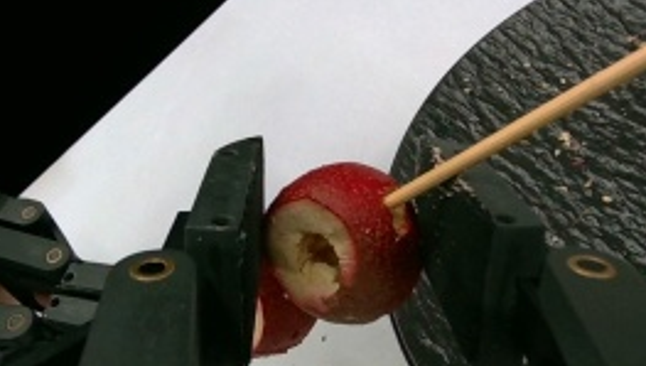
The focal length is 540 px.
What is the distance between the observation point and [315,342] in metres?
0.214

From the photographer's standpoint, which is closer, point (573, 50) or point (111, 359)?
point (111, 359)

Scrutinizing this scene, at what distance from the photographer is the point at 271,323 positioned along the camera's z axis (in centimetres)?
10.6

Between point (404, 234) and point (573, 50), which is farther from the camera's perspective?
point (573, 50)

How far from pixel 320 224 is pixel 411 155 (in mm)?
121

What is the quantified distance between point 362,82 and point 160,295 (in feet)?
0.796

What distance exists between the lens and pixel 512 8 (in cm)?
26.3

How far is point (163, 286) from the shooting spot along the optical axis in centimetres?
6.5

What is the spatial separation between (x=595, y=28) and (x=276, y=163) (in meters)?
0.164

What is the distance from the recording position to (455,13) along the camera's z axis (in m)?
0.284

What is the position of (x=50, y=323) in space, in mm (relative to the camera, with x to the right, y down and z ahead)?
(-77, 39, 149)

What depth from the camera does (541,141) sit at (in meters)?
0.194

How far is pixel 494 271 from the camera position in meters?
0.075

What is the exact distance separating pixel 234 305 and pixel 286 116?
24.5 centimetres

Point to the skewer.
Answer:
[620,70]

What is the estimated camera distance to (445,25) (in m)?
0.282

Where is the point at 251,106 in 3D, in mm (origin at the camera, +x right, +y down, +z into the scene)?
(-46, -49, 337)
